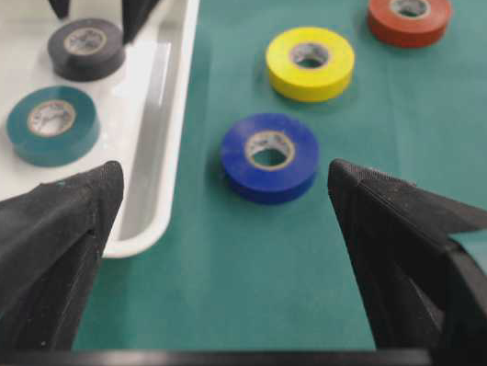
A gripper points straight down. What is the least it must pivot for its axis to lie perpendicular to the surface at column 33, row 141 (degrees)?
6 deg
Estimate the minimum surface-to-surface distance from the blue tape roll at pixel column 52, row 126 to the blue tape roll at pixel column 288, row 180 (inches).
4 in
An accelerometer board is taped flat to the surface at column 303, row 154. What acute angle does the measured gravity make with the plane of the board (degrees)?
88 deg
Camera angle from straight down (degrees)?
35 deg
